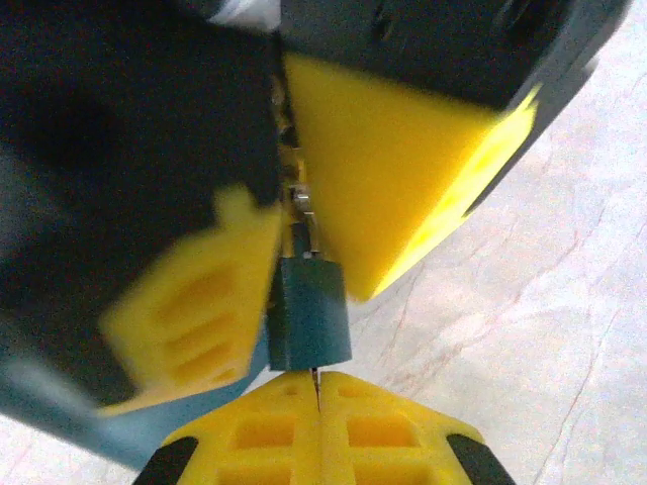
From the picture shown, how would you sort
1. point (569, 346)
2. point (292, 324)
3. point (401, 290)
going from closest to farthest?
point (292, 324) → point (569, 346) → point (401, 290)

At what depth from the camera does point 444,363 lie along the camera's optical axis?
148mm

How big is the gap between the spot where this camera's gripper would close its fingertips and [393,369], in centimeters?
6.6

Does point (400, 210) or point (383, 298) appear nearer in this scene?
point (400, 210)

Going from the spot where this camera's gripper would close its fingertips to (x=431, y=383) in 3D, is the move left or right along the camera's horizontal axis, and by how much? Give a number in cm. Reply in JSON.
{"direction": "right", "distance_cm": 4.1}

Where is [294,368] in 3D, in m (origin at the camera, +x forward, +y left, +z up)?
(0.085, 0.005, -0.027)

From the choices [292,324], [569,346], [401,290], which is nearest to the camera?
[292,324]

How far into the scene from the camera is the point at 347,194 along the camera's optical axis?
81 millimetres

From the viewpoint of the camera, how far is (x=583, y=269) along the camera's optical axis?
0.156 m

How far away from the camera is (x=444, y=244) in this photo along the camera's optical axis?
17.6 centimetres

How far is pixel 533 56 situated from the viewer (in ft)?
0.146

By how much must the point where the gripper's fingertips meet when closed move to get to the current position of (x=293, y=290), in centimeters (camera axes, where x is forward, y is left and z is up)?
(-0.5, 0.6, 2.5)

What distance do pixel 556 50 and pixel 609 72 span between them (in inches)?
8.80

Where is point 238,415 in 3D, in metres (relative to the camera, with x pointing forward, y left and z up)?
(0.071, 0.014, -0.031)

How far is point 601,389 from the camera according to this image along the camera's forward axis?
5.21 inches

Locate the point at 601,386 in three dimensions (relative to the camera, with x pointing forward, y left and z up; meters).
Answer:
(0.133, -0.096, -0.048)

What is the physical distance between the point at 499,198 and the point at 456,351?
0.077m

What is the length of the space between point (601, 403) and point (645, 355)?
2.4 cm

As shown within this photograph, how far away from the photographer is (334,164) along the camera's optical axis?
7.9 centimetres

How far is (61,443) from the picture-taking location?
0.164 meters

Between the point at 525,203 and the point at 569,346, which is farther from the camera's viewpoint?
the point at 525,203

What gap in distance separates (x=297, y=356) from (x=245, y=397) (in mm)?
14

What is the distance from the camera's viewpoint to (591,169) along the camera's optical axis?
181 mm

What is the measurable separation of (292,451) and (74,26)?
0.059 meters

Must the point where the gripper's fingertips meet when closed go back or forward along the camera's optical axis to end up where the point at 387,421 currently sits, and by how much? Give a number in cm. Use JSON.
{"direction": "back", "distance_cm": 2.1}

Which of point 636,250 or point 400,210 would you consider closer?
point 400,210

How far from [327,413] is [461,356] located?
0.309 ft
